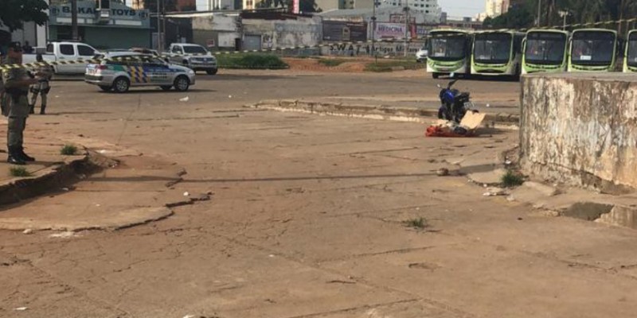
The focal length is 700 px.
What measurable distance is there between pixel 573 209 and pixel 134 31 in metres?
65.5

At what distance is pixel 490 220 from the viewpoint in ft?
25.0

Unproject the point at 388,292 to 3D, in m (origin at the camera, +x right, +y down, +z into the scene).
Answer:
(0.51, 0.98, 5.14)

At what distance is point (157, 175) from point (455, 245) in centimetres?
524

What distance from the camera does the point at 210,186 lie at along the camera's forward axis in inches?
380

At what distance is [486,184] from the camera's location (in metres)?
9.68

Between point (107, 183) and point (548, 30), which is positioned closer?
point (107, 183)

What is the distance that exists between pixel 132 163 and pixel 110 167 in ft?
1.81

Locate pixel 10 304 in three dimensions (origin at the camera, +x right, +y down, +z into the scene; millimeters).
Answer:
(-2124, 1008, 4852)

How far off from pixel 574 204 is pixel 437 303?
138 inches

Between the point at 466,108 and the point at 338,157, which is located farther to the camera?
the point at 466,108

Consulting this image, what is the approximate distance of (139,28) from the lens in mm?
67812

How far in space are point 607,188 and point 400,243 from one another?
124 inches

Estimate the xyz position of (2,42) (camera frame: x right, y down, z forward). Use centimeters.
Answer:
(-522, -193, 1163)

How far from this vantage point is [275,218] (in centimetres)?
776

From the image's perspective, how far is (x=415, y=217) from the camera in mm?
7789

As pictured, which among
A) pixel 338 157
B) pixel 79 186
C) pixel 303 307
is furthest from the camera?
pixel 338 157

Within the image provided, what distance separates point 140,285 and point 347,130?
1154 cm

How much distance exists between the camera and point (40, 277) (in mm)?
5492

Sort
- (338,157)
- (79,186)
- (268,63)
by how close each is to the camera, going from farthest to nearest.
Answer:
(268,63) > (338,157) > (79,186)

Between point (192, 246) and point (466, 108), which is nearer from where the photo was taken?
point (192, 246)

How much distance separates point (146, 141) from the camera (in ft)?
47.2

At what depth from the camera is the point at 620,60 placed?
124ft
